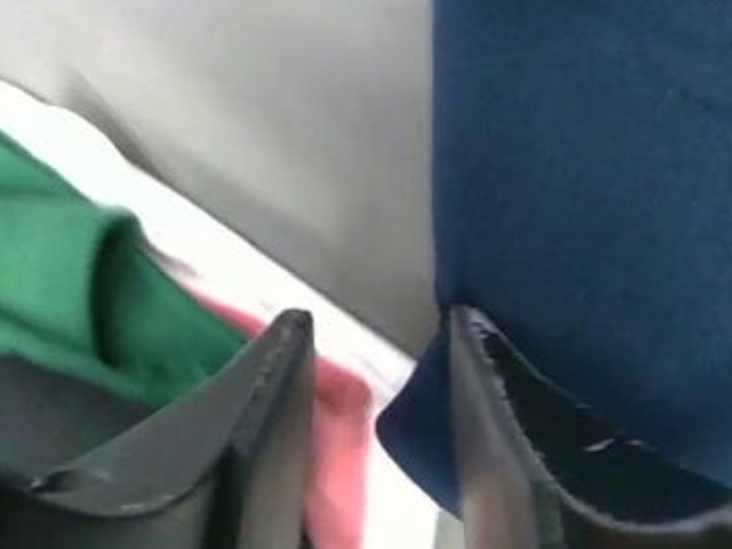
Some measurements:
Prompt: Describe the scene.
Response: A close, slightly blurry view shows dark gripper fingers at the bottom of the frame. Navy fabric fills the right side, while green, pinkish-red and white material lies at the left and lower centre. A plain pale grey surface is behind them.

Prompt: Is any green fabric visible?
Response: Yes, on the left.

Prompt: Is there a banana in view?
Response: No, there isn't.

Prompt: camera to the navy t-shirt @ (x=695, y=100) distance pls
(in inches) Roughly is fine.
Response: Around 4 inches.

